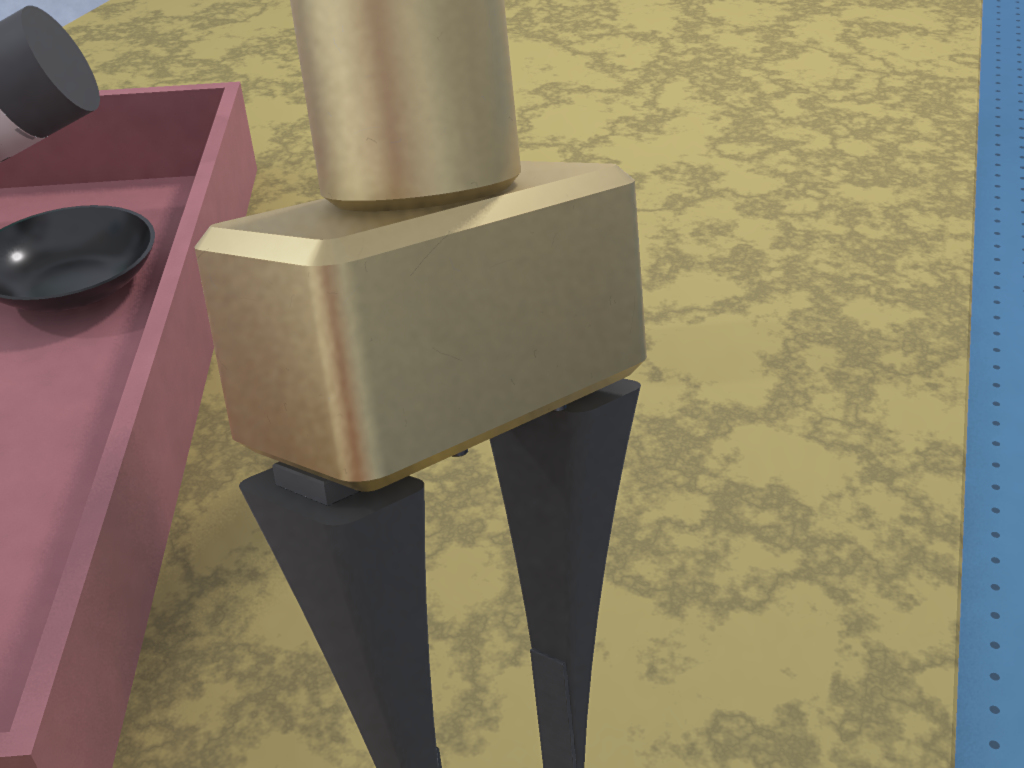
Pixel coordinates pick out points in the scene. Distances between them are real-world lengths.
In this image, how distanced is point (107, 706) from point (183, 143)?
1.746 ft

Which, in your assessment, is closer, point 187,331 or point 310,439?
point 310,439

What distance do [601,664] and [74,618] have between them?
226mm

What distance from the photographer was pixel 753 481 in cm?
60.0

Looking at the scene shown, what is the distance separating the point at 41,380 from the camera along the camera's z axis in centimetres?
69.0

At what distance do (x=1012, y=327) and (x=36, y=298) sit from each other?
1721 mm

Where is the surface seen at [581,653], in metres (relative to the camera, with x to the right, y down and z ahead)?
(0.020, 0.079, 0.328)

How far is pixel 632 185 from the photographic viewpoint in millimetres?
281

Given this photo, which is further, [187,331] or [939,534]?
[187,331]

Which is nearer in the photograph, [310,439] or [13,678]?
[310,439]

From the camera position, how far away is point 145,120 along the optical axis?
0.87 metres

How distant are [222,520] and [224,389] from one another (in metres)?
0.34

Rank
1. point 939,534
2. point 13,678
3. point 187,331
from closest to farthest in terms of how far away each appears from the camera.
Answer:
1. point 13,678
2. point 939,534
3. point 187,331

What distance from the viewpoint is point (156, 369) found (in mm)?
583

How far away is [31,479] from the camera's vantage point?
0.62m

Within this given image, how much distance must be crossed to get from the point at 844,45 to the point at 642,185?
0.35 meters

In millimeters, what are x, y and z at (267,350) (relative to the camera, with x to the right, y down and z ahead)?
(-54, -7, 246)

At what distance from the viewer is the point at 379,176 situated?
24.6cm

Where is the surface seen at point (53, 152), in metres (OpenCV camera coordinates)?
(-0.361, -0.182, 0.882)

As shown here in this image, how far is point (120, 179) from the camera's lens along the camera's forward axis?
2.954 feet

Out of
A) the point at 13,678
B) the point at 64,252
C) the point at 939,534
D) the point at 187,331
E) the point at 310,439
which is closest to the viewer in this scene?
the point at 310,439

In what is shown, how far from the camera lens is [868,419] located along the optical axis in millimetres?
637

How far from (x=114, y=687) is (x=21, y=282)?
38.9 centimetres
